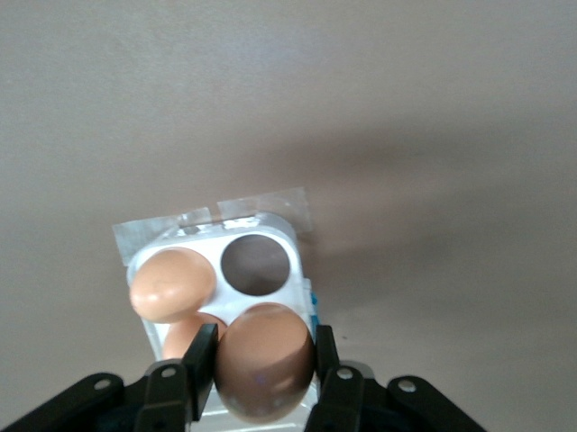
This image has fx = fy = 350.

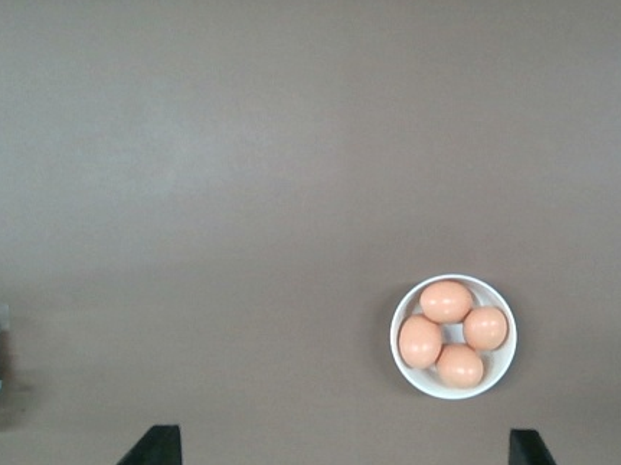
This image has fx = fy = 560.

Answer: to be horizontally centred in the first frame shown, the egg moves right.
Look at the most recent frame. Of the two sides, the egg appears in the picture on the right.
